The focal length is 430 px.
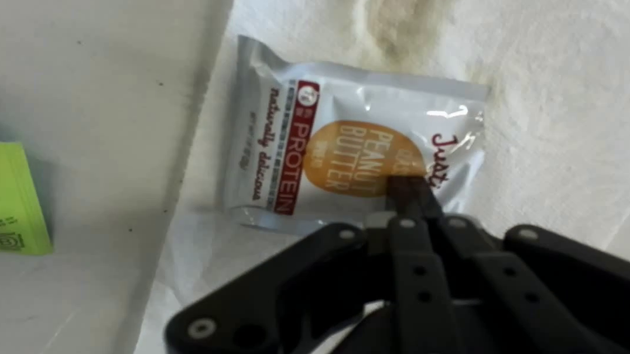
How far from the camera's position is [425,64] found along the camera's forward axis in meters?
0.158

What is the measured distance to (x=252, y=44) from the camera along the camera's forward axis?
151mm

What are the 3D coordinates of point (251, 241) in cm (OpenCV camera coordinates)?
(-2.7, 2.7, 18.3)

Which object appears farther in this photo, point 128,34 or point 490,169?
point 490,169

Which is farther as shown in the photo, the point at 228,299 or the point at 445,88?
the point at 445,88

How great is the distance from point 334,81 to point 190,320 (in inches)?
3.64

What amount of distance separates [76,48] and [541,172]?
0.185 meters

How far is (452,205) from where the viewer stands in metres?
0.175

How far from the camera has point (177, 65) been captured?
15.6 cm

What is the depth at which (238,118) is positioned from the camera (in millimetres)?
160

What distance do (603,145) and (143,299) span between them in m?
0.205

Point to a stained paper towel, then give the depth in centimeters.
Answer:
(582, 76), 16.1 centimeters

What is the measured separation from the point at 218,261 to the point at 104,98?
0.079 meters

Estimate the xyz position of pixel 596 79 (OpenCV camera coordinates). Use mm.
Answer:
(108, -38, 162)

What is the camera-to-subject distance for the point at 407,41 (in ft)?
0.508

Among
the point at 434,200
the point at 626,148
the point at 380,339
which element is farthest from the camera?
the point at 626,148

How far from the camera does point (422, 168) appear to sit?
0.542 feet

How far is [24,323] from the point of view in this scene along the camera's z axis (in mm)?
194
